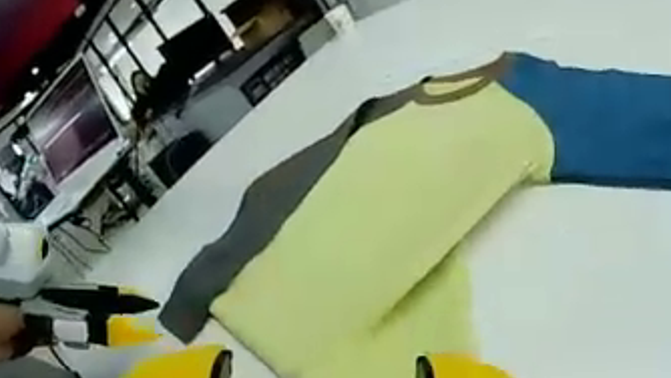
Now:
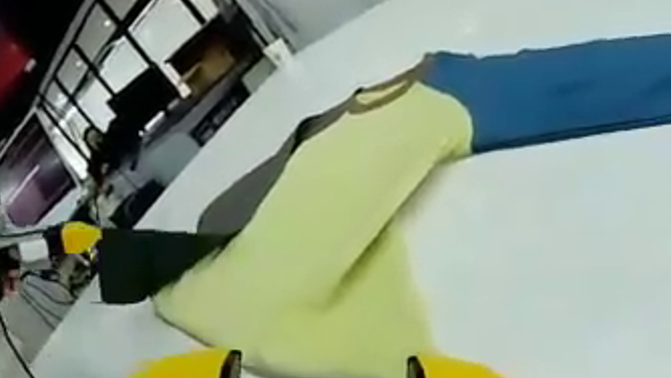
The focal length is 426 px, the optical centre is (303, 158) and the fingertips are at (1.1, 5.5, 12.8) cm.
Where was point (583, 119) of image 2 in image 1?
out of view
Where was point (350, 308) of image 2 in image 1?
[402, 335]
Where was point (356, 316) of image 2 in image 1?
[409, 349]
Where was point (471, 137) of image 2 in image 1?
[551, 163]
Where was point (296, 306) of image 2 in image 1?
[344, 322]
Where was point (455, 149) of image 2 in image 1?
[533, 173]
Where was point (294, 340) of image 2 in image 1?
[338, 362]
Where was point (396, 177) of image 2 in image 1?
[469, 197]
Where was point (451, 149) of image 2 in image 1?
[529, 173]
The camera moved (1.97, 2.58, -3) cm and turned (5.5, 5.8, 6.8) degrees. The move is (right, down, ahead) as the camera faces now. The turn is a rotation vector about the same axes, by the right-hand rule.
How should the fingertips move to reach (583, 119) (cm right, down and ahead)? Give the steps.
Same point in image 1: out of view, so can't triangulate
Depth by eye ~ 24.3 cm
Right of the camera ~ 19.0 cm
Down from the camera ~ -2.6 cm
Offset = (right, down, depth) - fingertips = (19.0, -2.6, 24.3) - (1.1, 5.5, 12.8) = (17.9, -8.1, 11.5) cm
Between the fingers? no
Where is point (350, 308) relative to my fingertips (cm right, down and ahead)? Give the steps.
Same point in image 1: (402, 335)
Lens distortion: too large to triangulate
Depth by eye ~ 24.8 cm
Right of the camera ~ 2.9 cm
Down from the camera ~ 9.2 cm
Offset = (right, down, depth) - fingertips = (2.9, 9.2, 24.8) - (1.1, 5.5, 12.8) = (1.8, 3.7, 12.0) cm
Between the fingers? no
